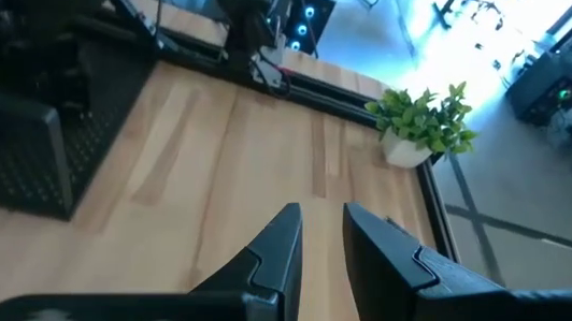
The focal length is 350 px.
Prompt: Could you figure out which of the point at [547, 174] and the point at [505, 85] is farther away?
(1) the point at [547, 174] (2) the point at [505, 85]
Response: (2)

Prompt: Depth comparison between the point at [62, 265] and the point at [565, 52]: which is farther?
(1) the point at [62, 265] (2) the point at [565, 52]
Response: (2)

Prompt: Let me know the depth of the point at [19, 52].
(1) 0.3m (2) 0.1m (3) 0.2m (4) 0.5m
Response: (4)

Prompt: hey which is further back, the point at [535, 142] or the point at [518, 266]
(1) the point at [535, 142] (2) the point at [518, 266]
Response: (1)

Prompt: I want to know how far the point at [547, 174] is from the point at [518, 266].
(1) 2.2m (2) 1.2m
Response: (2)

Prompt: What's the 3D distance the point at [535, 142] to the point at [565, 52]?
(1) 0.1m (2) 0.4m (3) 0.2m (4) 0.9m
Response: (4)

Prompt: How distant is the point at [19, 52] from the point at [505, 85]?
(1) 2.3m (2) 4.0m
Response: (2)

